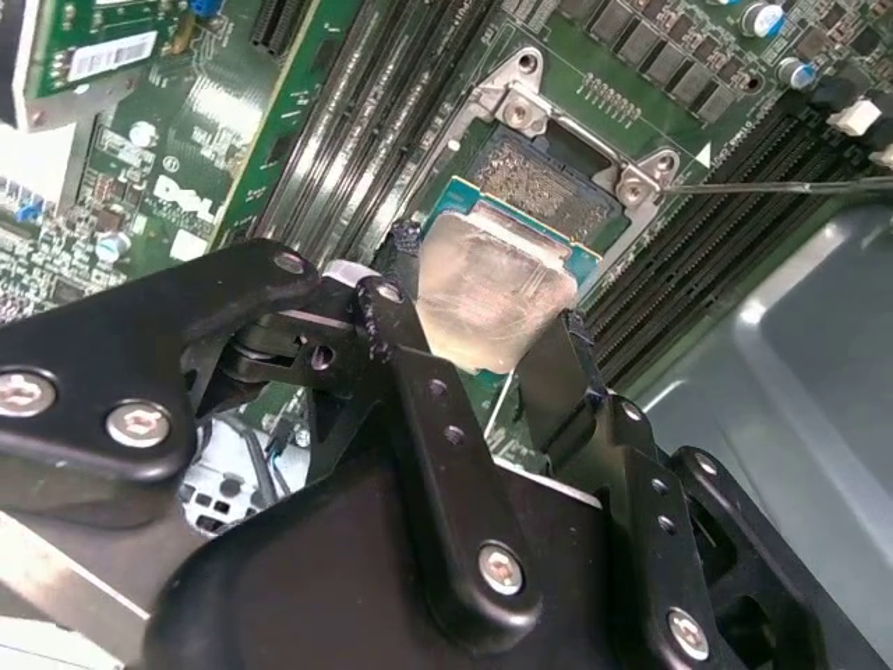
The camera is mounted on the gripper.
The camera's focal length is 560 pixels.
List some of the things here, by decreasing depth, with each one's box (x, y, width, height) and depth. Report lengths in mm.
black RAM slot: [587, 94, 284, 295], 200 mm
blue capacitor: [95, 233, 36, 32], 192 mm
green motherboard: [0, 0, 893, 322], 173 mm
white plastic connector: [869, 144, 24, 26], 163 mm
blue capacitor: [777, 57, 41, 34], 157 mm
white plastic connector: [827, 99, 55, 38], 154 mm

